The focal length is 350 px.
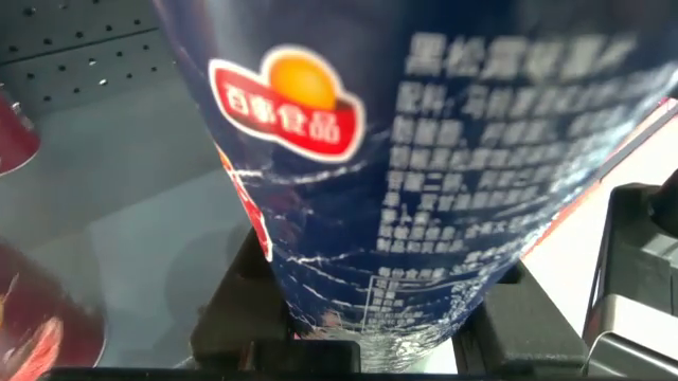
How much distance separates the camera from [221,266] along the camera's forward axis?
247 millimetres

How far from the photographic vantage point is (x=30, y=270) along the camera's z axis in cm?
15.3
